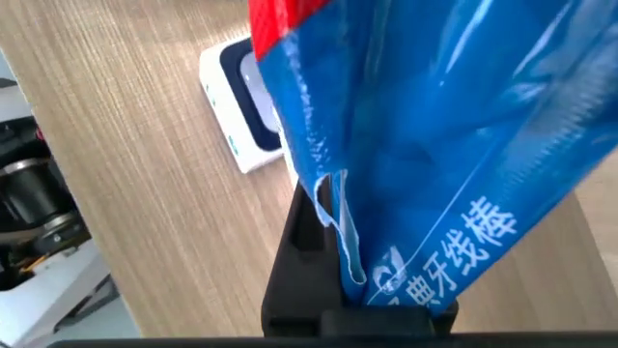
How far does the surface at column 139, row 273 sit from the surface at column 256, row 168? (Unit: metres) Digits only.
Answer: 0.127
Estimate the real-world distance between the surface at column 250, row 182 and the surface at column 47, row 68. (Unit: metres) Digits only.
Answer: 0.181
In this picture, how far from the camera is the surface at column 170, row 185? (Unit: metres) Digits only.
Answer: 0.264
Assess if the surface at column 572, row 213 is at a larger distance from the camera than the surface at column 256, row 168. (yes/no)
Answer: Yes
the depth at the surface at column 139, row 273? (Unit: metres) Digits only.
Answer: 0.255
